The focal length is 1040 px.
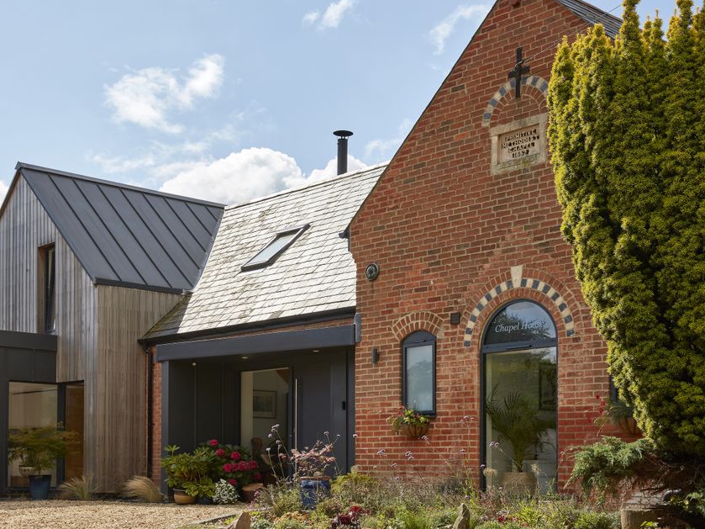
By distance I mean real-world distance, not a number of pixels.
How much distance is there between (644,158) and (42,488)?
12974 millimetres

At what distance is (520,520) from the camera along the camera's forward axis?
9731mm

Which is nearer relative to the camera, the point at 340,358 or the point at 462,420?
the point at 462,420

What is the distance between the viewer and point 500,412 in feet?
41.2

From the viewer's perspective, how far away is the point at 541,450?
40.0 feet

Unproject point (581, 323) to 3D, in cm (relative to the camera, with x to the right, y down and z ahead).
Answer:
(254, 65, 1165)

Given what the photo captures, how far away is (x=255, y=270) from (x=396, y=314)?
531 centimetres

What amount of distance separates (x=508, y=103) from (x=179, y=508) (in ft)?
23.6

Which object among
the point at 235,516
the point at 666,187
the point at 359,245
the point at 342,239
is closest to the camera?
the point at 666,187

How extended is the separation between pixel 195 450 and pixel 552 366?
7.18 m

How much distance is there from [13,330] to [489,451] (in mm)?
11174

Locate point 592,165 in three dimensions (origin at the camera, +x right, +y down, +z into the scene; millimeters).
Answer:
(2060, -851, 8989)

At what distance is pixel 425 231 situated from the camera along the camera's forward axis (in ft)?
44.3

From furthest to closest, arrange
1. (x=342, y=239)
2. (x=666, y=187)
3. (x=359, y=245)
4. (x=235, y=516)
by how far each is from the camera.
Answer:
1. (x=342, y=239)
2. (x=359, y=245)
3. (x=235, y=516)
4. (x=666, y=187)

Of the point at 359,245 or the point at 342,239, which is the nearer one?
the point at 359,245

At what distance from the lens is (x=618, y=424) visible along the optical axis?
36.0 ft

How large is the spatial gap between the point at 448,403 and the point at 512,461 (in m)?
1.07

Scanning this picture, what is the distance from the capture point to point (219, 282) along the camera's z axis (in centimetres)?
1924

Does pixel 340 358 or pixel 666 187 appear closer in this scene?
pixel 666 187

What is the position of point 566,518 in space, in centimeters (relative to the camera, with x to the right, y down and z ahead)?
(195, 231, 953)

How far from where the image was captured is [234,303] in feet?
57.9

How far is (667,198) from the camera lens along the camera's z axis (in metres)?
8.49

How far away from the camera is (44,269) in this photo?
2018 cm
